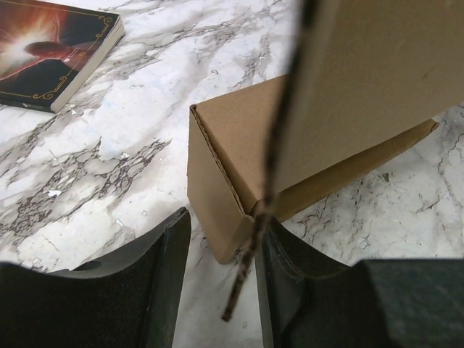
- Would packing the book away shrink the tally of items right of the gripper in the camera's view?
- No
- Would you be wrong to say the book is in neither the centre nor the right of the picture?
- No
